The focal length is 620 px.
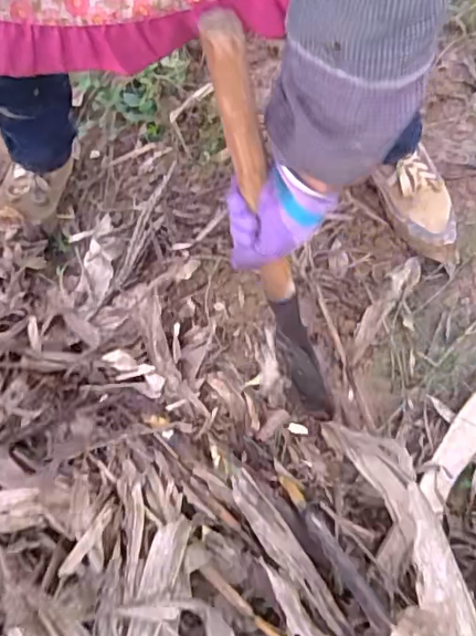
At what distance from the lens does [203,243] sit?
36.19 inches

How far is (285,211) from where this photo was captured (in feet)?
1.703

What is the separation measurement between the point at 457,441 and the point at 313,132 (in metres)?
0.574

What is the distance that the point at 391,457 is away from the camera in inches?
31.44

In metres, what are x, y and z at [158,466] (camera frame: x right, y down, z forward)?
(-0.108, 0.201, 0.846)

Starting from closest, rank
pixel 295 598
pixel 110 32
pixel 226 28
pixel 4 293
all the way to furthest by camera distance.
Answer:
pixel 226 28 → pixel 110 32 → pixel 295 598 → pixel 4 293

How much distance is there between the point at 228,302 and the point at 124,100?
41.2 cm

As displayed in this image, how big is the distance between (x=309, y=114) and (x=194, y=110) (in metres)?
0.614

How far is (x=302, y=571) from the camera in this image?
726 mm

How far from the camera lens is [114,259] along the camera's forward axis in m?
0.979

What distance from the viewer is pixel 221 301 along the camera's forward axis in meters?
0.901

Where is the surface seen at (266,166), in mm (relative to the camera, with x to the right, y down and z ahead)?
(24, -127, 513)

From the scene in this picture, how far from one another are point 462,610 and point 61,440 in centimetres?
51.9

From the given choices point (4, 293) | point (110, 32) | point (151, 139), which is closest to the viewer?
point (110, 32)

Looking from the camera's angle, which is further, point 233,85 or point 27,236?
point 27,236

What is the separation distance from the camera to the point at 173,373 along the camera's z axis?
0.866 metres

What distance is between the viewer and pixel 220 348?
86.8 cm

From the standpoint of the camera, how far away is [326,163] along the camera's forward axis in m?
0.460

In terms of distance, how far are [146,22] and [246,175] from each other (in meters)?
0.210

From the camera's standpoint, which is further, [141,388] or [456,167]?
[456,167]

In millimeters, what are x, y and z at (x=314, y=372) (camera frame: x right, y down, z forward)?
(93, 66, 749)

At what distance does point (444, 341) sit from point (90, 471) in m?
0.544

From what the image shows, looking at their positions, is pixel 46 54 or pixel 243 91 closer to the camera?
pixel 243 91
